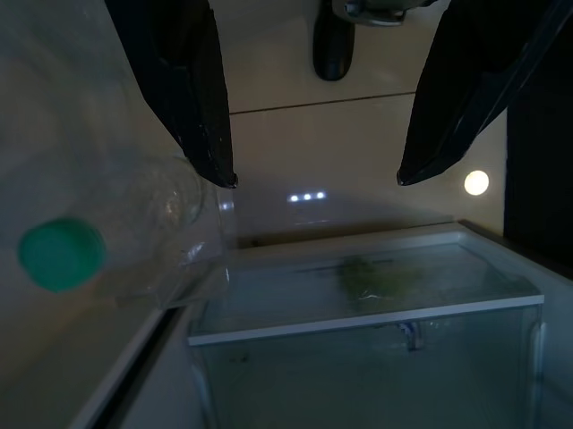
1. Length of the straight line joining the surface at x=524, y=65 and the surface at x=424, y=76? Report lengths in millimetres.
28
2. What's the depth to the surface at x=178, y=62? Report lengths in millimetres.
66
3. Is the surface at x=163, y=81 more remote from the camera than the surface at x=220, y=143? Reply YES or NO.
NO
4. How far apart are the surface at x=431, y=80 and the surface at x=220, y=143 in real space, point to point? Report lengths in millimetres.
53
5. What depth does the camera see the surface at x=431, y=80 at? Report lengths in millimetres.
86
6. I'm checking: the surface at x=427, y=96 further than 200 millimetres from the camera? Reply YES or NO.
NO
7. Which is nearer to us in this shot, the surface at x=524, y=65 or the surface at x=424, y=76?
surface at x=524, y=65
